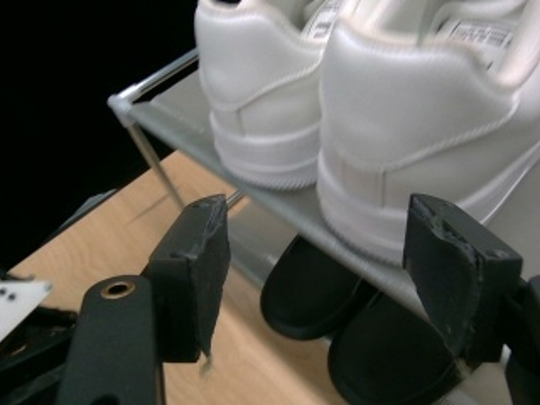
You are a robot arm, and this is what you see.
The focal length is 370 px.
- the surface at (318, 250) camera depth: 367 mm
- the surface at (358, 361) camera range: 292 mm
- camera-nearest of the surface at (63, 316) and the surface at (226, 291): the surface at (63, 316)
